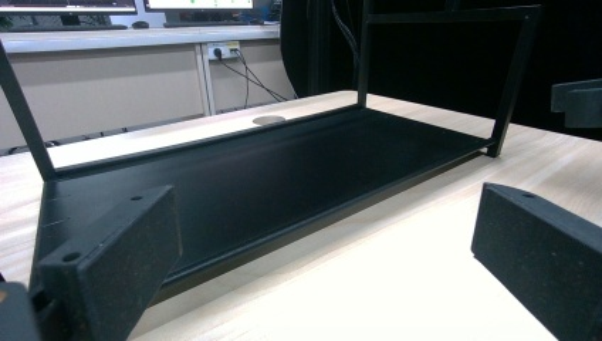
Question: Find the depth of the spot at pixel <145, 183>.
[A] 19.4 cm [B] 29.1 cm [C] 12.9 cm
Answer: A

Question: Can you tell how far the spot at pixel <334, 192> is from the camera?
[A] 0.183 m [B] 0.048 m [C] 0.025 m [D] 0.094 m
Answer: A

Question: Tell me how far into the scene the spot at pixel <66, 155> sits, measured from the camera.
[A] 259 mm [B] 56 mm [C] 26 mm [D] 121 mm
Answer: A

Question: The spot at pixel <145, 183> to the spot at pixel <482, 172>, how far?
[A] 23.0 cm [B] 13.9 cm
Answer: A

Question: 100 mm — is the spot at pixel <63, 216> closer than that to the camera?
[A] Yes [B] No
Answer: B

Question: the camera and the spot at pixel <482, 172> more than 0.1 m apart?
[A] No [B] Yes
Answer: B

